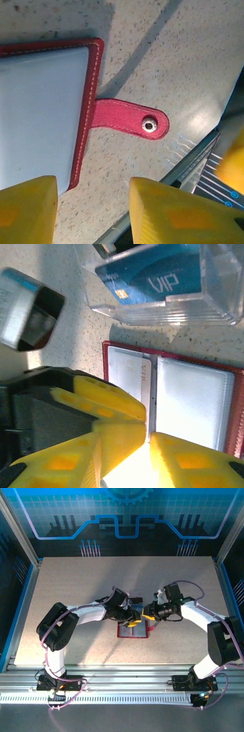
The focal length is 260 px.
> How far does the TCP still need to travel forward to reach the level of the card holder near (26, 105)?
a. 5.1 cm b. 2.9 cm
b
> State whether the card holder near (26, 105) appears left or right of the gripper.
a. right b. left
b
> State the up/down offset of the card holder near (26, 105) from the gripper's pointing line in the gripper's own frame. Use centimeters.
1.8 cm up.
